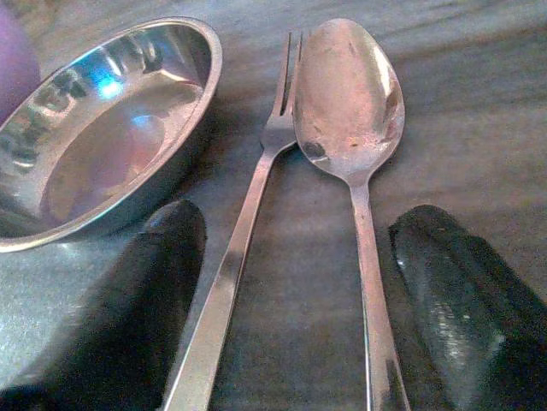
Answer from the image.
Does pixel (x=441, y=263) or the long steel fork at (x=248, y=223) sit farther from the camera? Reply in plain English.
That would be the long steel fork at (x=248, y=223).
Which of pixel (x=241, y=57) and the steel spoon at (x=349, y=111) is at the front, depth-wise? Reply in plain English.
It looks like the steel spoon at (x=349, y=111) is nearer.
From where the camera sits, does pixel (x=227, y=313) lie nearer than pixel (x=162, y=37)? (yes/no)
yes
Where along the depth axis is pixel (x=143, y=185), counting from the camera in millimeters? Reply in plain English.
The camera is 122 millimetres from pixel (x=143, y=185).
